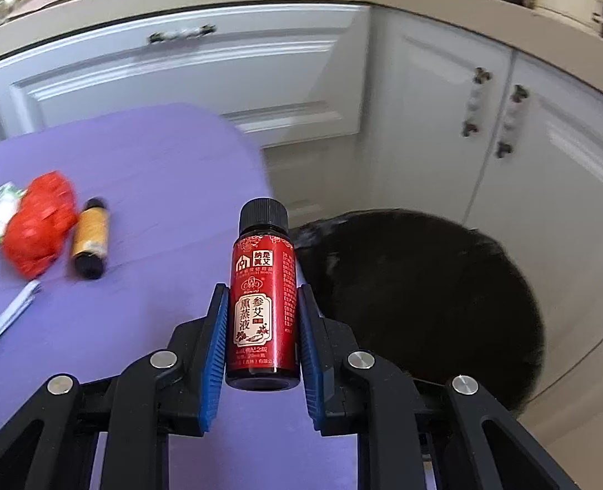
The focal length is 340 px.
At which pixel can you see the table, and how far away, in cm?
[164,163], 28.8 cm

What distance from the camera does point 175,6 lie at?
46.6cm

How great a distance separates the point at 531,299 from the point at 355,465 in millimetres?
260

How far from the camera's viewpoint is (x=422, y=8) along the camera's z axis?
1.511ft

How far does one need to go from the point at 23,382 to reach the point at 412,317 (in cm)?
39.6

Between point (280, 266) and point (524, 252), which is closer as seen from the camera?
point (280, 266)

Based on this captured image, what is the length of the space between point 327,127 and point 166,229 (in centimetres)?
59.7

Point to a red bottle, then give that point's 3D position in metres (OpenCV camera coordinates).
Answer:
(263, 308), at (-0.011, 0.020, 0.104)

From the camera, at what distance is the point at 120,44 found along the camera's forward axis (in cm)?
44.7

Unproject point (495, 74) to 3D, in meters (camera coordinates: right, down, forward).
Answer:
(0.300, -0.244, 0.408)

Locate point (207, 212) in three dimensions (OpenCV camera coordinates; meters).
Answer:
(-0.068, -0.023, 0.240)

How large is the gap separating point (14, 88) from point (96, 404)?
65.0cm

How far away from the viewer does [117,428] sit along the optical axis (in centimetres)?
5.4

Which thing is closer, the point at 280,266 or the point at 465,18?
the point at 280,266

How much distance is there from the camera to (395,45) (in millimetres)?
595

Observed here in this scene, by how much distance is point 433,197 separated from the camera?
0.646m

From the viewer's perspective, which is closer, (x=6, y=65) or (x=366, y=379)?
(x=366, y=379)

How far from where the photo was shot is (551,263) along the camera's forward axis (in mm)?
412

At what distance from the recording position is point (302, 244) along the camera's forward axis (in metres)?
0.336
